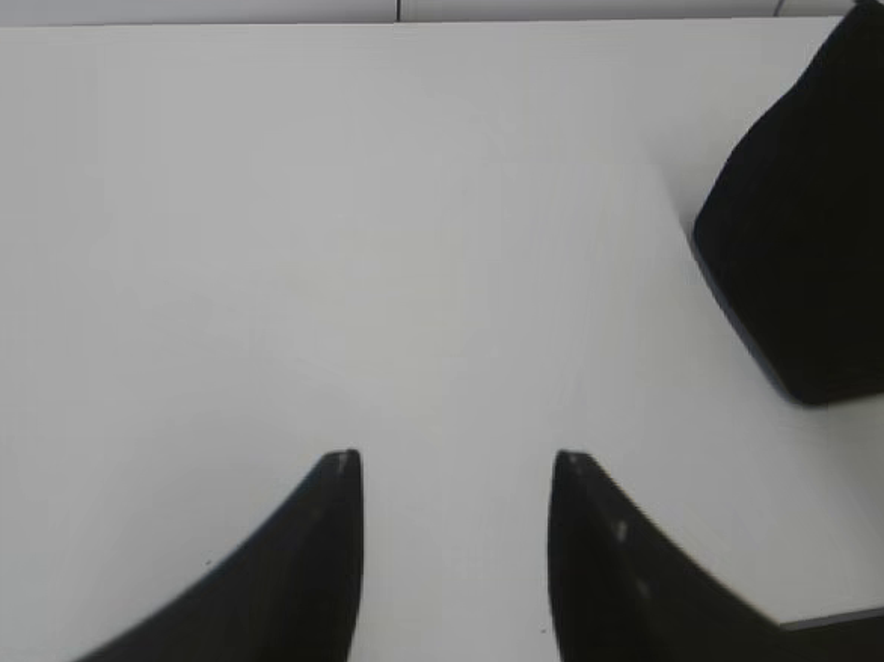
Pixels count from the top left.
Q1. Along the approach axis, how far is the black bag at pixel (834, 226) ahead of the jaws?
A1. The gripper's remaining advance to be level with the black bag at pixel (834, 226) is 26cm.

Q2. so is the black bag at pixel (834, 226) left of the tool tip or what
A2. No

